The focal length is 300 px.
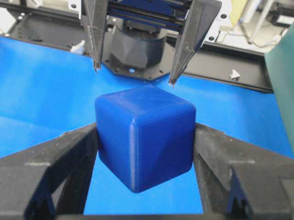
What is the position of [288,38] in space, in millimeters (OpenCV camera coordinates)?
(364, -193, 758)

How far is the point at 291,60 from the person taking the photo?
71.3 centimetres

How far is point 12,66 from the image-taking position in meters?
0.627

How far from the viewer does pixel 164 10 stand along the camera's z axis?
0.984 ft

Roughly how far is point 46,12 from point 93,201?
1.794 ft

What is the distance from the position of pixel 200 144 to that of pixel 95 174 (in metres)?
0.399

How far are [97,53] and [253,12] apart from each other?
2203 millimetres

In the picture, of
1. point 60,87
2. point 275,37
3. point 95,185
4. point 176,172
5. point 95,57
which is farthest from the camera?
point 275,37

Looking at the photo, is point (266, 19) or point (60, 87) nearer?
point (60, 87)

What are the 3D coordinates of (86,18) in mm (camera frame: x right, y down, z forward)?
(-53, -86, 268)

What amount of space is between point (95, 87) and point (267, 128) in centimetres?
38.1

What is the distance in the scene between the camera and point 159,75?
67.5 centimetres

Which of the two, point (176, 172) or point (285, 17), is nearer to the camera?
point (176, 172)

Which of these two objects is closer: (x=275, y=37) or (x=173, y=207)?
(x=173, y=207)

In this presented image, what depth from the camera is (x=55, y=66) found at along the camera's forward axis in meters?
0.653

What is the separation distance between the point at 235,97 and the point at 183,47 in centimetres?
46.9

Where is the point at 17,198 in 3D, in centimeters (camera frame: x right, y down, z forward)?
(-3.3, 2.2, 7.7)

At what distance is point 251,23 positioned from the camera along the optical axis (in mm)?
2157

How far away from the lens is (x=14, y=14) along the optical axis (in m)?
0.777

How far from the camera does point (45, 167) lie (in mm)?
89

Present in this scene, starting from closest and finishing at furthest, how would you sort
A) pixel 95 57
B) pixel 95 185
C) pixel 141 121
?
pixel 141 121, pixel 95 57, pixel 95 185

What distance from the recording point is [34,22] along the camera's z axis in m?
0.765

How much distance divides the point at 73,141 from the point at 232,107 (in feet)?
1.960
